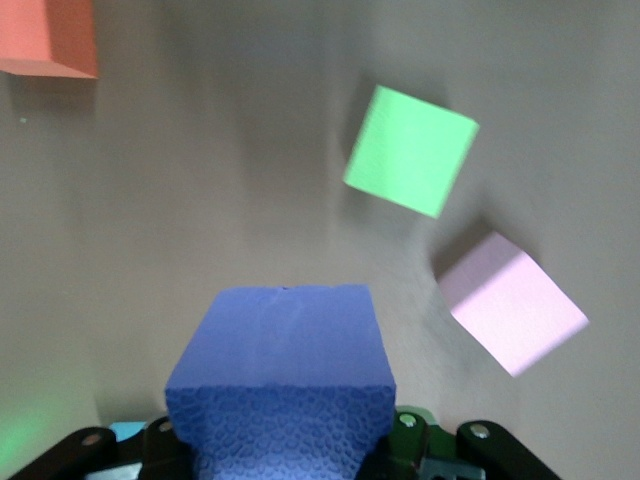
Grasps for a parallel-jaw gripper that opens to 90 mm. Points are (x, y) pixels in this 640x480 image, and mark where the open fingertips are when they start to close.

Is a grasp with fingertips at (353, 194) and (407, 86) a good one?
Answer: Yes

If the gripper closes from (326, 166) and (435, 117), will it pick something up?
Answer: No

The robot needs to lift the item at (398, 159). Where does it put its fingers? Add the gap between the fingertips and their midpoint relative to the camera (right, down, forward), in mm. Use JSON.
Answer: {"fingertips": [[346, 130], [462, 175]], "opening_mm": 83, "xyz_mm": [55, -59, 259]}

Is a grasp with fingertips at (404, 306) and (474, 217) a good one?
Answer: No

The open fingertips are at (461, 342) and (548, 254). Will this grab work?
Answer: Yes

